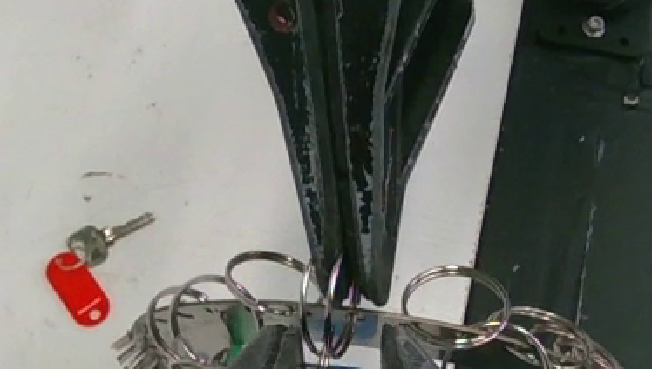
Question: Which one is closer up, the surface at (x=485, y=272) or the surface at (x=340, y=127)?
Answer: The surface at (x=340, y=127).

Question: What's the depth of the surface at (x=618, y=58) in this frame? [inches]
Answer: 19in.

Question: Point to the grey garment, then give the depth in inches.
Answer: Grey garment not visible.

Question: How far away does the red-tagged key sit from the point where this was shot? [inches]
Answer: 17in.

